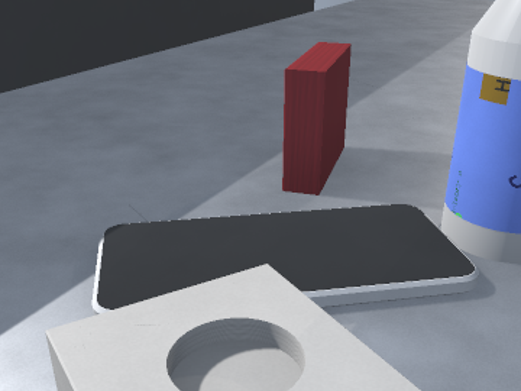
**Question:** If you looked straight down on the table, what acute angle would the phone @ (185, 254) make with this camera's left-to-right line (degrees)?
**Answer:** 10

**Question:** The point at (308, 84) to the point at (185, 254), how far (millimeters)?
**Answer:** 114

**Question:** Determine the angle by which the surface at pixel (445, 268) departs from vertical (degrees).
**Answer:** 90

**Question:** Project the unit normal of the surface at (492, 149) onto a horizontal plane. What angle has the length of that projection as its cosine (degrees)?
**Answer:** 0

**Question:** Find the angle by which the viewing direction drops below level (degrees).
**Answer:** 23

